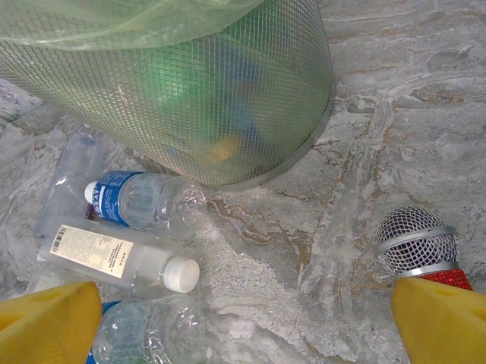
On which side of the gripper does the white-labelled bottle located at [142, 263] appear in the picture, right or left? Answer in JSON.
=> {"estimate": "left"}
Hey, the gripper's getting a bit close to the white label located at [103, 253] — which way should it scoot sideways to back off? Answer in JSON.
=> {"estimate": "right"}
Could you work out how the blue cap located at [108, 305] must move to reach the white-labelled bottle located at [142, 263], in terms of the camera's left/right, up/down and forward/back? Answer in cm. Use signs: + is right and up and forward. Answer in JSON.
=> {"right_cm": 3.3, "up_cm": 4.0, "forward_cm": -0.5}
